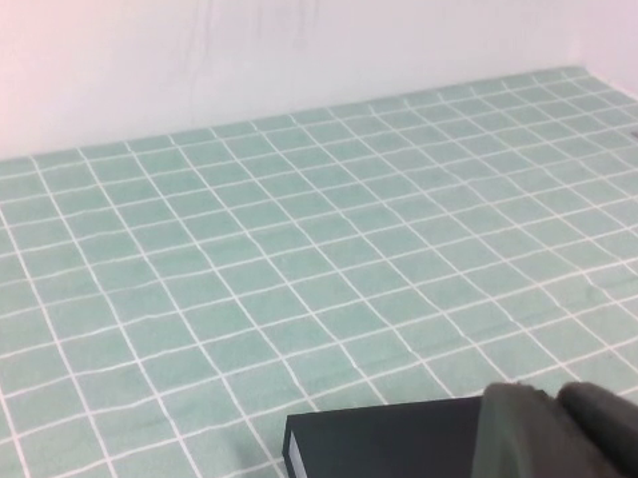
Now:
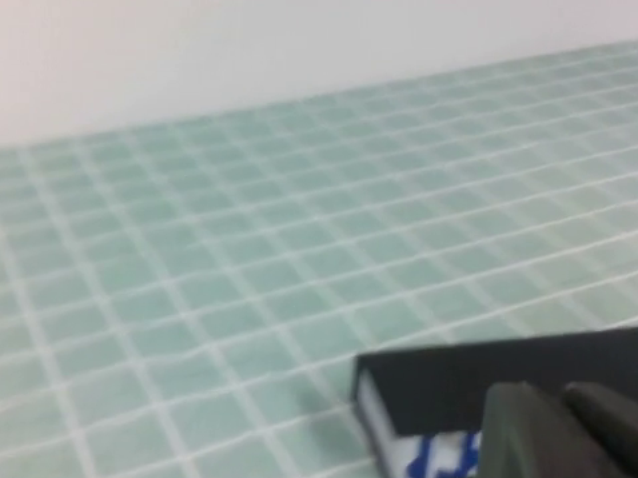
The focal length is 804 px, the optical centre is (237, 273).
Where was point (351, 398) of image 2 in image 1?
[282, 453]
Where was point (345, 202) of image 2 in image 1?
[290, 240]
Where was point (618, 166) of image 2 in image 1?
[545, 207]
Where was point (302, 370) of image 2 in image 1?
[240, 422]
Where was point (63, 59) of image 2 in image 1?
[23, 88]
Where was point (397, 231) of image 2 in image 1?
[336, 275]
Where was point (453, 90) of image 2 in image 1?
[400, 115]
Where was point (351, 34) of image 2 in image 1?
[304, 60]
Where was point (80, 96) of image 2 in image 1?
[40, 122]
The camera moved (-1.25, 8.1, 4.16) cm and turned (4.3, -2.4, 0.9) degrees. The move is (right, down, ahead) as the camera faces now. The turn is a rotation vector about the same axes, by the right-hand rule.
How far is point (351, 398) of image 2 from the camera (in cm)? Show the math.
Same point in image 1: (282, 453)
Lens distortion: small
Without the rotation = (282, 453) rotated by (-4.3, 2.4, -0.9) degrees = (321, 517)
Shift in y = 517 - 398 = 119 px
Pixels from centre = 517 - 273 = 244 px
Depth = (focal length * move down - pixels from centre * move ahead) / shift = (804 * 8.1 - 244 * 4.16) / 119 = (6512.4 - 1015.04) / 119 = 5497.36 / 119 = 46.2 cm
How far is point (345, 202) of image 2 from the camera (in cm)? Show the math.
Same point in image 1: (290, 240)
Lens distortion: small
Without the rotation = (290, 240) rotated by (-4.3, 2.4, -0.9) degrees = (324, 299)
Shift in y = 299 - 202 = 97 px
Pixels from centre = 299 - 273 = 26 px
Depth = (focal length * move down - pixels from centre * move ahead) / shift = (804 * 8.1 - 26 * 4.16) / 97 = (6512.4 - 108.16) / 97 = 6404.24 / 97 = 66.0 cm
